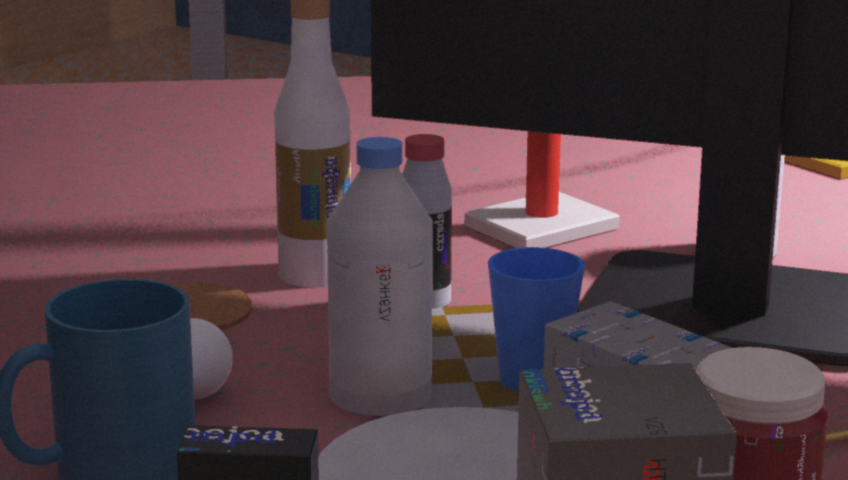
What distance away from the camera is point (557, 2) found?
123.2cm

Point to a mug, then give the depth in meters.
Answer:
[111, 381], 0.947 meters

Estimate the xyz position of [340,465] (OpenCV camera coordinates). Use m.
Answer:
(-0.051, 0.137, 0.996)

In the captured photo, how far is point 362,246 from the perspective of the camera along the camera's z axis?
1.051 m

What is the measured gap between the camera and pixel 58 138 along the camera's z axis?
1.715 meters

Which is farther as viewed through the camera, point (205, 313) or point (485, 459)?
point (205, 313)

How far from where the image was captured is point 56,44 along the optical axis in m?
4.939

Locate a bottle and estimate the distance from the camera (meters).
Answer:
(380, 288), 1.059 meters

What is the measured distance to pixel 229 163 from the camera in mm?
1634

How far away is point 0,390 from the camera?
3.111 ft

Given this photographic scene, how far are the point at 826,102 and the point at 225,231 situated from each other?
537 millimetres

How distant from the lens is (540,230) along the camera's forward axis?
1.402m

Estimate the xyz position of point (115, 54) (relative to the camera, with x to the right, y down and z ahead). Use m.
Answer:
(-0.935, -0.562, 4.974)

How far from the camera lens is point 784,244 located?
1.416 metres

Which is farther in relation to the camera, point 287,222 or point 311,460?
point 287,222

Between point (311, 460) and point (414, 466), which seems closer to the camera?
point (311, 460)

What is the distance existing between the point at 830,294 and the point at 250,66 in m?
3.700

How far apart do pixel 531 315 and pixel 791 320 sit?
238 millimetres

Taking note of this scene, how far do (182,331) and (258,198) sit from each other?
570 mm
